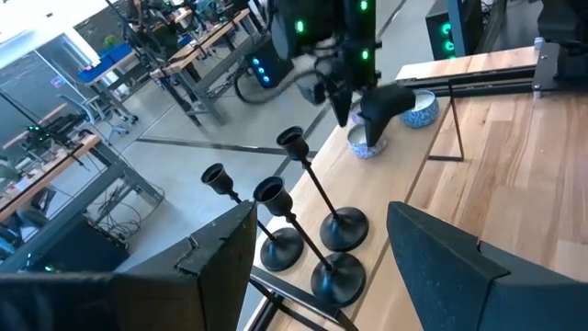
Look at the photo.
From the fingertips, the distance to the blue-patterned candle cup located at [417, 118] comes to 417 millimeters.
